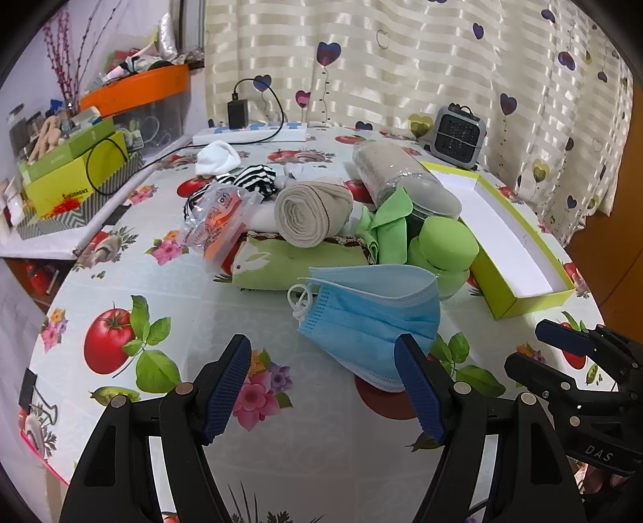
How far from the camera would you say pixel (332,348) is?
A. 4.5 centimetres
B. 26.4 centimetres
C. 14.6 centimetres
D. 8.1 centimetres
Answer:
C.
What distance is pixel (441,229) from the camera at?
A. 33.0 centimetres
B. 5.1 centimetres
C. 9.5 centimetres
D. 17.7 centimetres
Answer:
D.
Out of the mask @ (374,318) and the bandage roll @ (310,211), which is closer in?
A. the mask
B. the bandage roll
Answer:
A.
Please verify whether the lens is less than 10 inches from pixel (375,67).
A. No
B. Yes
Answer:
A.
